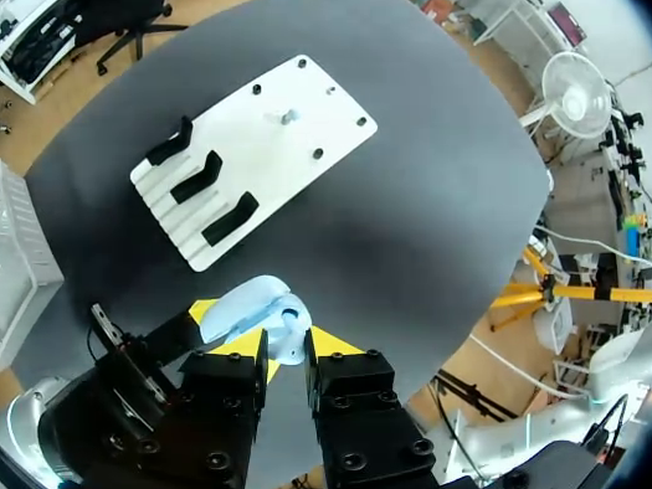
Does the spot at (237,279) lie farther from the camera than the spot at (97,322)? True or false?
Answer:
true
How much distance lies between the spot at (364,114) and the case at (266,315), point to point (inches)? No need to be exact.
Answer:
12
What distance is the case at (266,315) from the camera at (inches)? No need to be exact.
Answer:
5
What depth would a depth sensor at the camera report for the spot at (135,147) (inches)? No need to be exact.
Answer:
10
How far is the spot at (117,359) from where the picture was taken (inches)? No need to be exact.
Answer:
4
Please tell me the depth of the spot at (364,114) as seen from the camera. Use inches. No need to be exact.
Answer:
13
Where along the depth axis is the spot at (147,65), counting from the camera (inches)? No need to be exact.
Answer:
10
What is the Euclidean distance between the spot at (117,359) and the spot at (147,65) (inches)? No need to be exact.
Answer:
16
